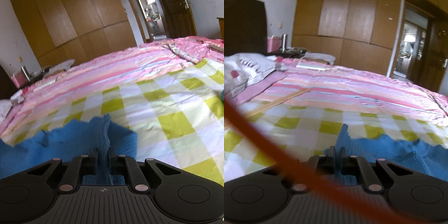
1. Which is closer to the camera if you compare pixel (26,28) and the checked sheet at (172,120)? Answer in a sentence.
Of pixel (26,28) and the checked sheet at (172,120), nearest the camera position is the checked sheet at (172,120).
2. I need the depth offset of pixel (4,121) relative to pixel (204,65), please. (Unit: millimetres) Answer in a sentence.
Along the optical axis, pixel (4,121) lies beyond pixel (204,65) by 236 mm.
3. is pixel (55,125) further away than 100 mm from cam
True or false?
True.
4. How much more distant from the viewpoint is pixel (108,84) than pixel (147,96)? (Unit: millimetres) Answer in a sentence.
Pixel (108,84) is farther from the camera than pixel (147,96) by 141 mm.
5. What's the depth to pixel (65,217)? (Unit: millimetres) Answer in a sentence.
In this image, the depth of pixel (65,217) is roughly 34 mm.
